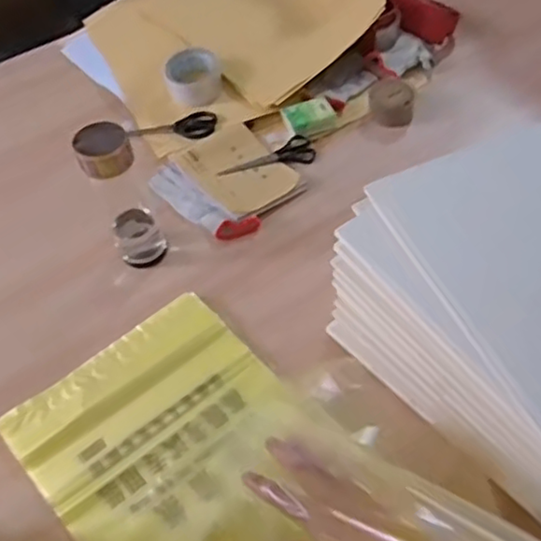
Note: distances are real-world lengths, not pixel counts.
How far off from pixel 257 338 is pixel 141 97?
1.543 ft

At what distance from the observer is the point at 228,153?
3.348 feet

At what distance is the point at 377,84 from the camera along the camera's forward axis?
1.046m

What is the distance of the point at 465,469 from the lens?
65.4cm

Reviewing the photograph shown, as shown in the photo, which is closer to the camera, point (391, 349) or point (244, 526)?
point (244, 526)

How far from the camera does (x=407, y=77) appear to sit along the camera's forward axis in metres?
1.115

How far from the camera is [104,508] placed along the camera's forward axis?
678 millimetres

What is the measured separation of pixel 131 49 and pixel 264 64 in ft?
0.796

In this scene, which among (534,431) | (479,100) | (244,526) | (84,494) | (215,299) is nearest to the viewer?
(534,431)

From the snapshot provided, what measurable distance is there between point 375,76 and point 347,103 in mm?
82

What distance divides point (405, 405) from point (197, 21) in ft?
2.609

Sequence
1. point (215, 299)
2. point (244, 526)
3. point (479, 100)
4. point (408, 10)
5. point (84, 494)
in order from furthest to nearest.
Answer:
point (408, 10)
point (479, 100)
point (215, 299)
point (84, 494)
point (244, 526)

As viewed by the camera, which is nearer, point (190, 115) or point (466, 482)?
point (466, 482)

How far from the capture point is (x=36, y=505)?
710mm

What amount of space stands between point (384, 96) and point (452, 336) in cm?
56.1

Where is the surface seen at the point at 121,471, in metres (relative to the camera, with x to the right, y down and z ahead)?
(-0.169, 0.230, 0.706)

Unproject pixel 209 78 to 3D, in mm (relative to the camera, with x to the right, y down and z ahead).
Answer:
(-96, -308, 1109)

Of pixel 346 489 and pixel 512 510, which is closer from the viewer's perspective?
pixel 346 489

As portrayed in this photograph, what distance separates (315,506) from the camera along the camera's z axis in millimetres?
531

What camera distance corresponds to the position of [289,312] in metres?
0.925

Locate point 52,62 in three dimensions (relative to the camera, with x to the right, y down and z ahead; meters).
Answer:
(-0.386, -0.364, 1.239)

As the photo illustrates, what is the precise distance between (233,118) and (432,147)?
317 millimetres

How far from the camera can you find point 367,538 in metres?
0.484
